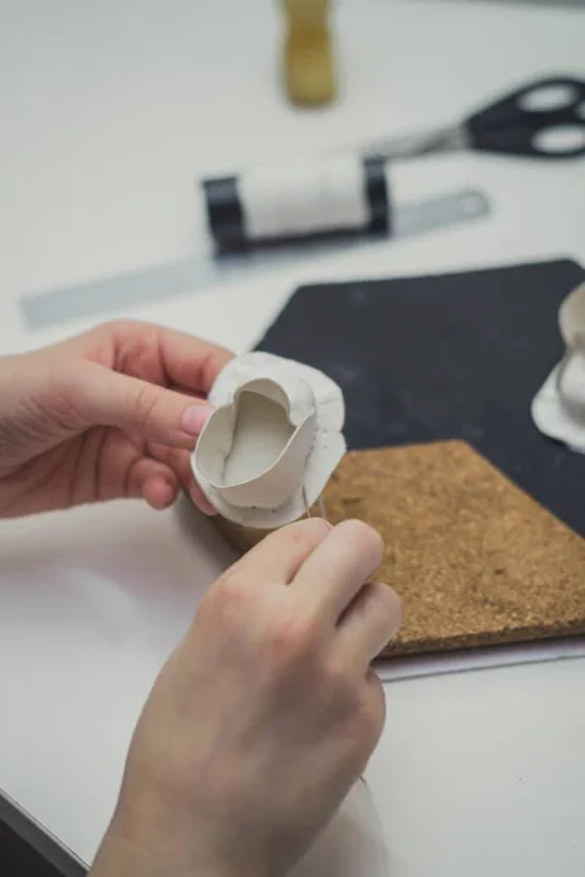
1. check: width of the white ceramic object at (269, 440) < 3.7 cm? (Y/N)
N.
